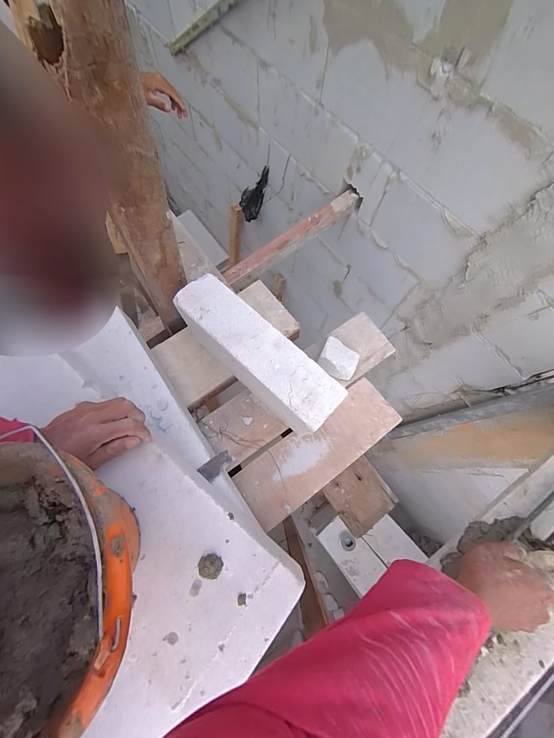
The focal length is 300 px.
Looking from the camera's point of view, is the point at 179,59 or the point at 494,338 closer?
the point at 494,338

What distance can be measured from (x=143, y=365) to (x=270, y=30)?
1.00 metres

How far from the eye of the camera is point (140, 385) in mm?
528

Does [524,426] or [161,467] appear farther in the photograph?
[524,426]

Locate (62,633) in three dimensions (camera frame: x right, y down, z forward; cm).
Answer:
(-20.7, 25.1, 28.3)

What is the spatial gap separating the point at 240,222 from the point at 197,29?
2.478 feet

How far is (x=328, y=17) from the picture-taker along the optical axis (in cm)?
63.9

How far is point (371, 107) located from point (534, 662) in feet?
3.58

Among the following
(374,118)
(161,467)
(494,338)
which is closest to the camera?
(161,467)

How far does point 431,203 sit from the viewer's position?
0.72m

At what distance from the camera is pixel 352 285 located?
120.8cm

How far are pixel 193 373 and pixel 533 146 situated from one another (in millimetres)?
738

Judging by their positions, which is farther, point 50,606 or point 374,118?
point 374,118

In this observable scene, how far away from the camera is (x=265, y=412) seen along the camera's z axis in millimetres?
602

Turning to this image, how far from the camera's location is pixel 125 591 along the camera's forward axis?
0.25 meters

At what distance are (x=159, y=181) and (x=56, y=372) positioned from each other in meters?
0.34

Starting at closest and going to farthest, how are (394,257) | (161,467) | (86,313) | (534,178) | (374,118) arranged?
(161,467)
(534,178)
(374,118)
(394,257)
(86,313)

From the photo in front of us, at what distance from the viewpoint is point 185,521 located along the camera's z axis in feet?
1.33

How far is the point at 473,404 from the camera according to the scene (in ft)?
3.26

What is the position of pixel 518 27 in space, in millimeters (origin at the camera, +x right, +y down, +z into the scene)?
(360, -515, 445)

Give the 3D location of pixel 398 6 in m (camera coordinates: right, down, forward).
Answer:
(0.225, -0.685, 0.542)

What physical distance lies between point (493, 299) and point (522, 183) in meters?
0.26

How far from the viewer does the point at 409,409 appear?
1.39 m
